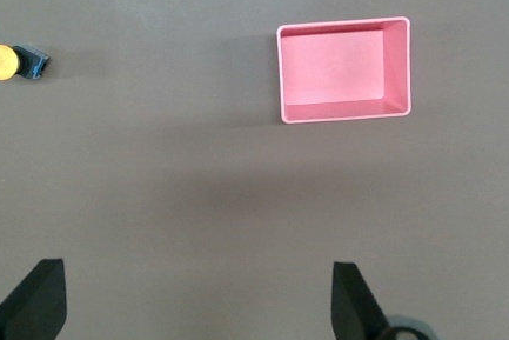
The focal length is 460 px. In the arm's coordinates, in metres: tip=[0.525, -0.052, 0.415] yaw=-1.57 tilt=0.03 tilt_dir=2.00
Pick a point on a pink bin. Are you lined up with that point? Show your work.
Pink bin: pixel (343, 70)
Spot straight below the gripper: (231, 111)
Offset right in the image ≈ 0.140 m
Offset up in the image ≈ 0.051 m
Image right, in the arm's axes = (cos(yaw), sin(yaw)) = (cos(-1.57), sin(-1.57)) = (0.001, -1.000)
Image up, in the arm's axes = (-sin(yaw), cos(yaw)) = (1.000, 0.001)
Move = offset right · image right + offset up · image up = 0.140 · (0.001, -1.000) + 0.051 · (1.000, 0.001) = (0.051, -0.140) m
Goal = tip + move = (0.525, -0.052) + (0.051, -0.140) = (0.576, -0.192) m
Length of the move = √(0.051² + (-0.140)²) = 0.149 m
Lined up (within 0.02 m)? 0.149 ≥ 0.02, so no
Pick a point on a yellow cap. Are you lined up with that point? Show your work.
Yellow cap: pixel (1, 61)
Spot straight below the gripper: (231, 111)
Offset right in the image ≈ -0.249 m
Offset up in the image ≈ 0.069 m
Image right, in the arm's axes = (cos(yaw), sin(yaw)) = (cos(-1.57), sin(-1.57)) = (0.001, -1.000)
Image up, in the arm's axes = (-sin(yaw), cos(yaw)) = (1.000, 0.001)
Move = offset right · image right + offset up · image up = -0.249 · (0.001, -1.000) + 0.069 · (1.000, 0.001) = (0.069, 0.249) m
Goal = tip + move = (0.525, -0.052) + (0.069, 0.249) = (0.594, 0.197) m
Length of the move = √(0.069² + 0.249²) = 0.258 m
Lined up (within 0.02 m)? 0.258 ≥ 0.02, so no
